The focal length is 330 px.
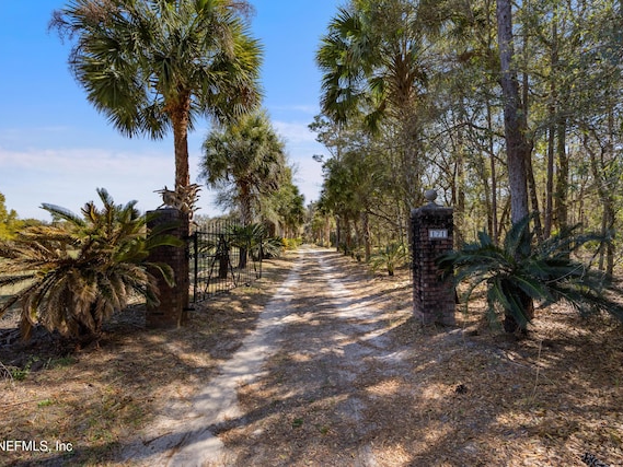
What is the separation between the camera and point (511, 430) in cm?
274

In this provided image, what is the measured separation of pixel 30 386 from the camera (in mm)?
3353

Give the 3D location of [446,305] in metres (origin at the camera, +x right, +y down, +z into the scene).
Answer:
(2.29, 1.24, 5.65)

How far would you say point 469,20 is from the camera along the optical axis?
7.76 m

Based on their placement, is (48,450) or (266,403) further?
(266,403)

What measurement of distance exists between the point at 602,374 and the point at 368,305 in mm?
4839

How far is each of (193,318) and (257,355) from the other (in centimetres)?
216

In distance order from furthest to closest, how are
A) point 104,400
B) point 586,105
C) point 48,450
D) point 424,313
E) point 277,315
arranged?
point 277,315 > point 424,313 > point 586,105 > point 104,400 > point 48,450

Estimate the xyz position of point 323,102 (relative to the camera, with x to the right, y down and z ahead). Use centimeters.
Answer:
(37, -413, 1031)

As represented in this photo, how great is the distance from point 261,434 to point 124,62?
7318mm

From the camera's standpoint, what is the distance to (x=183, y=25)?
696cm

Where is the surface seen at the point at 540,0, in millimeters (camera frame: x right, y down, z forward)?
(3404, -3472, 4968)

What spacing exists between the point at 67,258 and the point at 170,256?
5.53 feet

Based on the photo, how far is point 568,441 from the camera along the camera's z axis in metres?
2.54

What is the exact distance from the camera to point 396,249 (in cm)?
1273

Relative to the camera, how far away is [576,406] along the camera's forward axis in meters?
3.00

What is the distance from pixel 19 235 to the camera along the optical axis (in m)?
4.31

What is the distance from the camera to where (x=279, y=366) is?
4.44 metres

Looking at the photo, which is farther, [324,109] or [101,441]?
[324,109]

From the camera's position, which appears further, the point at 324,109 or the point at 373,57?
the point at 324,109

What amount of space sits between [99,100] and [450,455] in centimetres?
838

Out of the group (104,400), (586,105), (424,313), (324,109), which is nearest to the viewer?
(104,400)

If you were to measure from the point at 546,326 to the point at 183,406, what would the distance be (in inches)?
206
